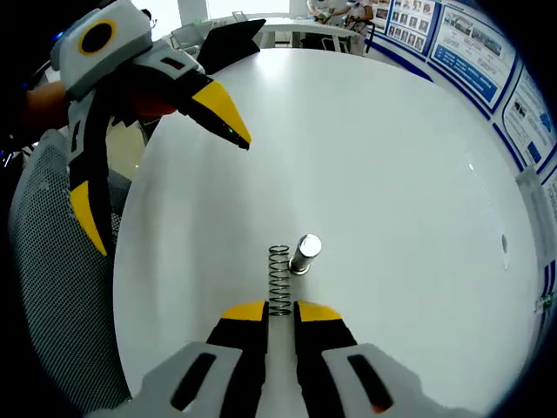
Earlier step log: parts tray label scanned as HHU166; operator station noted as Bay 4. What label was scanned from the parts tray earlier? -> HHU166
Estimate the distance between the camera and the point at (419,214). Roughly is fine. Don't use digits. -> One hundred fifty-four millimetres.
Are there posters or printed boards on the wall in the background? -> Yes, there are printed boards on the wall at the upper right.
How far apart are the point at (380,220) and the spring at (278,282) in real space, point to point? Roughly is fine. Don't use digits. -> One hundred five millimetres.
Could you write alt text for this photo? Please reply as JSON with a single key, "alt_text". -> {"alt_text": "Wrist-camera view of a gripper with yellow-tipped fingers at a coil spring beside a shiny metal cylinder on a white table, with another gripper at the left."}
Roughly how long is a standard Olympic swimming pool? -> 50 metres
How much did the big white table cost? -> Can't tell from the photo.
